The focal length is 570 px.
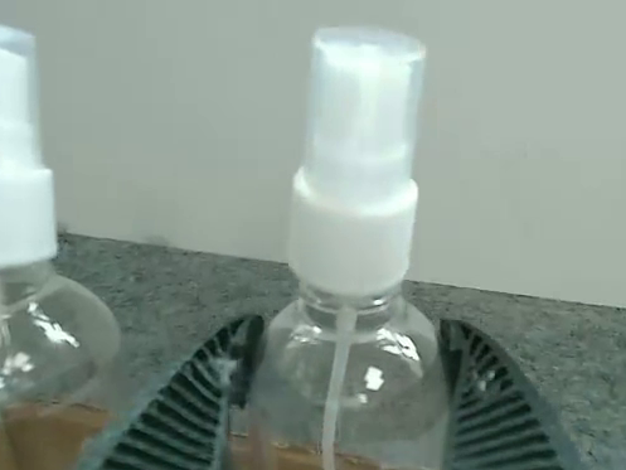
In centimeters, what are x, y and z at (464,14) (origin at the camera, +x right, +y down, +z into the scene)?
(6.6, -9.7, 24.3)

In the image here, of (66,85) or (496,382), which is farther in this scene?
(66,85)

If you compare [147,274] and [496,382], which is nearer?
[496,382]

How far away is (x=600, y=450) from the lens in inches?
7.99

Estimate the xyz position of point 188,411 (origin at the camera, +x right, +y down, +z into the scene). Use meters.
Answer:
(-0.020, 0.029, 0.096)

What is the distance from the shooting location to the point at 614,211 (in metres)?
0.26

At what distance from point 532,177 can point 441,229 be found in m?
0.05

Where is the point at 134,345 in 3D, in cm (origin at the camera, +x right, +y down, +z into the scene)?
(-7.8, 4.8, 25.7)

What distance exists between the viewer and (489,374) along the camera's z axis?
0.324ft

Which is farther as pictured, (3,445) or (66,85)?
(66,85)

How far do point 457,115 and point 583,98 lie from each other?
0.06 meters

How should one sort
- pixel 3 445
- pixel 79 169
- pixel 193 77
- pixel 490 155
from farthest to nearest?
1. pixel 79 169
2. pixel 193 77
3. pixel 490 155
4. pixel 3 445

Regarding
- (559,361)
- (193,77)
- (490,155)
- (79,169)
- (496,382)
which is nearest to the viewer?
(496,382)

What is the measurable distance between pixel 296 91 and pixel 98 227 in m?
0.15

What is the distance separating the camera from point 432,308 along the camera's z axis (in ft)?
0.93

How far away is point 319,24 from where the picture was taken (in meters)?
0.26

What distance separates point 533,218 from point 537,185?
18mm

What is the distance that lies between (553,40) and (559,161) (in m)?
0.06

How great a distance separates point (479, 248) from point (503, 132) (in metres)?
0.06

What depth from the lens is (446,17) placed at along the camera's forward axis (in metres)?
0.25

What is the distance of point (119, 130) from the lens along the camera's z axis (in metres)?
0.31

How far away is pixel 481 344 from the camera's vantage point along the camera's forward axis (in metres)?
0.11

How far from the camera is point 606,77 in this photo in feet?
0.79
